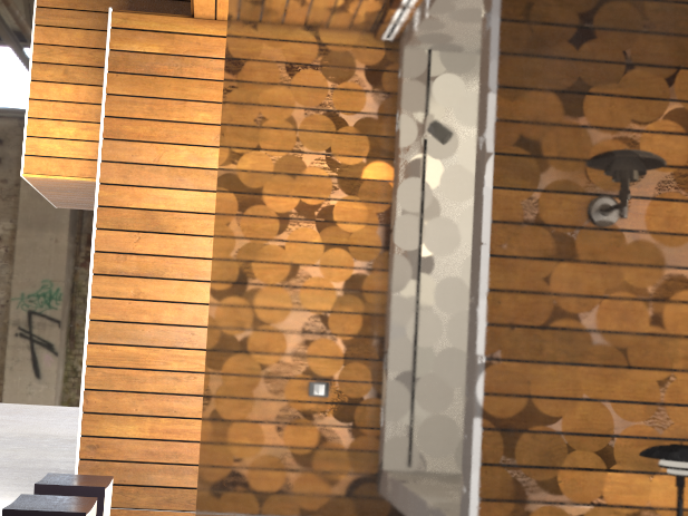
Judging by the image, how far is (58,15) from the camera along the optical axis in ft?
22.9

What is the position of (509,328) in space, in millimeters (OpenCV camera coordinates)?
(227, 97, 1374)

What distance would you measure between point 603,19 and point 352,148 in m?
0.41

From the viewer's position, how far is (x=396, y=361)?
53.1 inches

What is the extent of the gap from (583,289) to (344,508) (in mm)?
449

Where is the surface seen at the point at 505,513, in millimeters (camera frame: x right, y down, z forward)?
(219, 347, 1350)

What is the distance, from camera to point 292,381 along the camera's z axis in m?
1.33

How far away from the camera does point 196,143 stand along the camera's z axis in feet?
19.1

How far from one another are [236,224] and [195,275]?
449 centimetres

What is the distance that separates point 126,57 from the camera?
583cm

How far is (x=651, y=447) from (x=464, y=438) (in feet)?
0.86

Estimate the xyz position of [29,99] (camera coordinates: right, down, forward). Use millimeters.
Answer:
(-2225, -1121, 6900)

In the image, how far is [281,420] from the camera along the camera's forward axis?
1.32 meters

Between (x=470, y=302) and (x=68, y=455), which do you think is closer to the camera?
(x=470, y=302)

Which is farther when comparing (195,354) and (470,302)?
(195,354)

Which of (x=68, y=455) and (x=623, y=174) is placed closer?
(x=623, y=174)

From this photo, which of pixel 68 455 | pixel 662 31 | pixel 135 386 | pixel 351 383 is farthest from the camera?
pixel 68 455

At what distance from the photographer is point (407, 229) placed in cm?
137

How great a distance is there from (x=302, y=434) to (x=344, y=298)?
0.19 meters

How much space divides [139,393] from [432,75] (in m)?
4.58

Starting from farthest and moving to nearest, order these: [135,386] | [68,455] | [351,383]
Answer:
1. [68,455]
2. [135,386]
3. [351,383]

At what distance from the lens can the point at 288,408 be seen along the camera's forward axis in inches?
52.1

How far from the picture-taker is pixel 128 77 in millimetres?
5817
